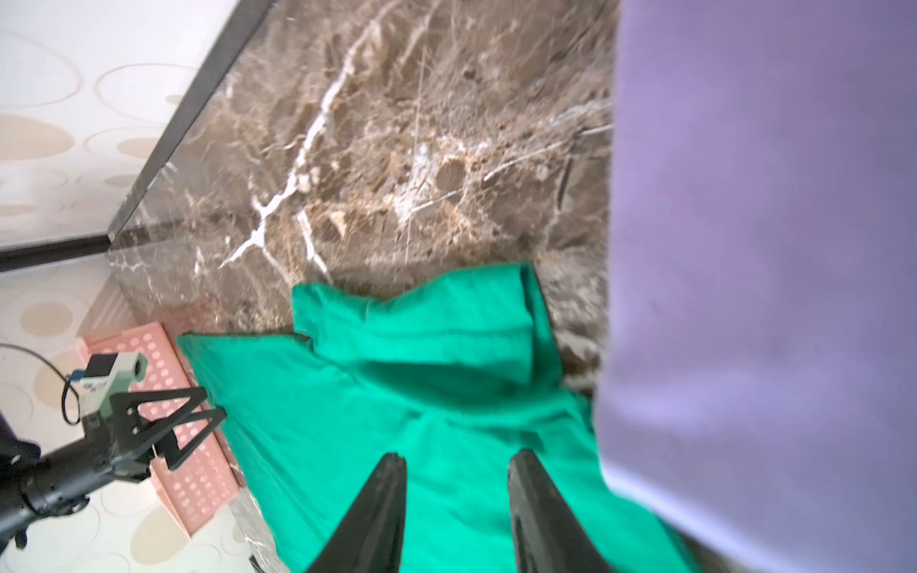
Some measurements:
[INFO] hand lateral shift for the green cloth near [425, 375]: Left 1.8 cm
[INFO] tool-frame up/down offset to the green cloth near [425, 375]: Down 3.1 cm
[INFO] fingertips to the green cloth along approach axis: 7.3 cm
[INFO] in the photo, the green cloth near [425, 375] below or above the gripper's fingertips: Above
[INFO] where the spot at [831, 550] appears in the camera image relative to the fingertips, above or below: Below
